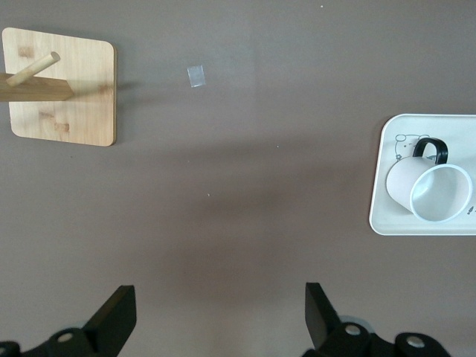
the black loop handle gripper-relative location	308 millimetres to the right / 87 millimetres up / 266 millimetres forward
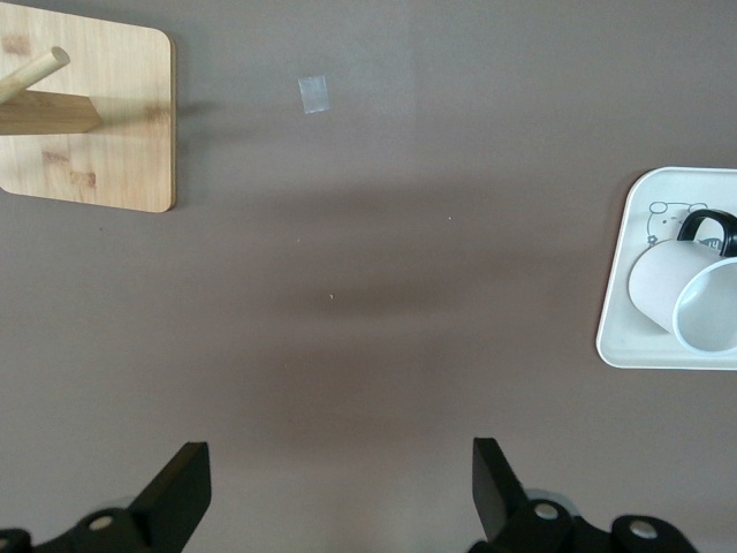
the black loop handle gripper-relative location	322 millimetres to the right / 83 millimetres up / 280 millimetres forward
